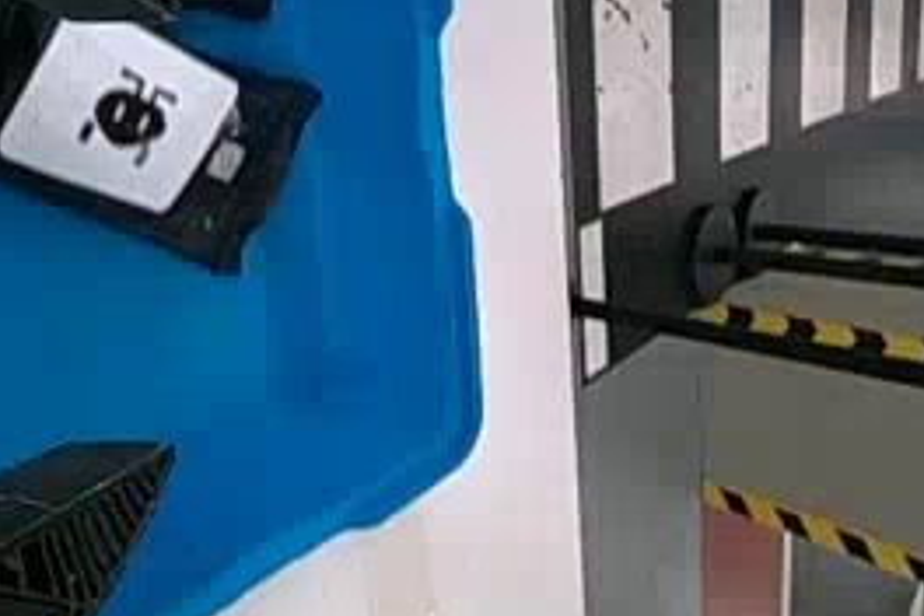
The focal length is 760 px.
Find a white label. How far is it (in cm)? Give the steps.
Pixel: (124, 103)
Edges: (37, 73), (199, 162)
Size in pixels = √((199 - 37)² + (162 - 73)²) = 185 px
Physical size ≈ 6.2 cm
Depth = focal length · physical size / size in pixels = 760 · 6.2 / 185 = 25.5 cm
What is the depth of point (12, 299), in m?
0.275
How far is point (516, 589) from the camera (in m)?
0.530
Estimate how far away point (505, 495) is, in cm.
50.9
